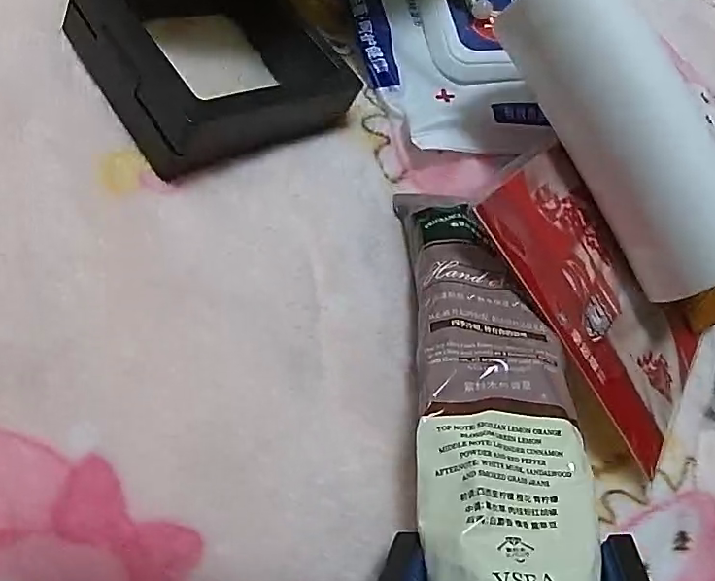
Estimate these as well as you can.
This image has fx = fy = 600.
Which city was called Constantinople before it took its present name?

Istanbul

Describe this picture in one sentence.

A hand cream tube lies between two dark gripper jaws on a pink patterned cloth, with a red packet, a white roll, a pack of wipes and a black box nearby.

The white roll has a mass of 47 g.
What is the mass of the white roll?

47 g

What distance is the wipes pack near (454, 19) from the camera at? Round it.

Approximately 8 inches.

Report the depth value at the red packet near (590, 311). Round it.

Approximately 6 inches.

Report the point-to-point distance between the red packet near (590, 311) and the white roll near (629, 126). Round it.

Approximately 2 inches.

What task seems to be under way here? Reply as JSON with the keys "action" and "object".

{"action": "grasp", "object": "hand cream tube"}

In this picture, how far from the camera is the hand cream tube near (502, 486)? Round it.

Approximately 4 inches.

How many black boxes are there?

There is one black box.

